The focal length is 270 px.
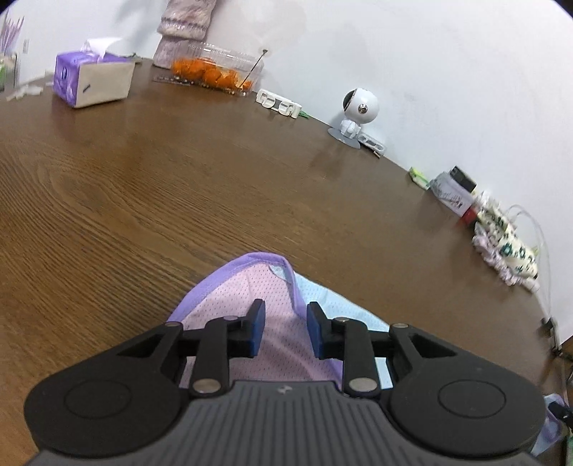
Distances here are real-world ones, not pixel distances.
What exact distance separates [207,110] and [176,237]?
0.305 metres

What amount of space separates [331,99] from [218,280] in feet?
1.979

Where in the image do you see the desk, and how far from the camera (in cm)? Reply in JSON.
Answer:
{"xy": [150, 186], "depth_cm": 21.8}

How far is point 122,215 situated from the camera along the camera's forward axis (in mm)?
183

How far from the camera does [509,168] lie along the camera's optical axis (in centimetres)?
54.2

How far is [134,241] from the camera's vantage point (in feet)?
0.566

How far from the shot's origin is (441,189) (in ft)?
1.954

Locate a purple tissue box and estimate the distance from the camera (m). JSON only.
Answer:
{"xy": [91, 81], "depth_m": 0.247}

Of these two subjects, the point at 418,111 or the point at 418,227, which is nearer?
the point at 418,227

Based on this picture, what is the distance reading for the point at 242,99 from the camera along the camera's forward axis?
52.2 cm

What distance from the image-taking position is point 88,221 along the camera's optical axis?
16.4cm

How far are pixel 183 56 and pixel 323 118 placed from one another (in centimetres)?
39.7

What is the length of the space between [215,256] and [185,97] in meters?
0.372

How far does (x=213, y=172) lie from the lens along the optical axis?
0.273 meters

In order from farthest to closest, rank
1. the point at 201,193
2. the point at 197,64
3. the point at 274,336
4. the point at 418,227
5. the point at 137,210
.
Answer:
the point at 197,64, the point at 418,227, the point at 201,193, the point at 137,210, the point at 274,336

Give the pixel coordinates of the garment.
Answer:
(251, 298)

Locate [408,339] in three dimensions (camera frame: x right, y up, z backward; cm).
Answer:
(4.3, -3.4, -8.2)

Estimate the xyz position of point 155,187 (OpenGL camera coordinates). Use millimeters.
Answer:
(-118, 49, -220)

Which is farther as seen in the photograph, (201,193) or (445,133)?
(445,133)

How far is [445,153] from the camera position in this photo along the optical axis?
598 mm
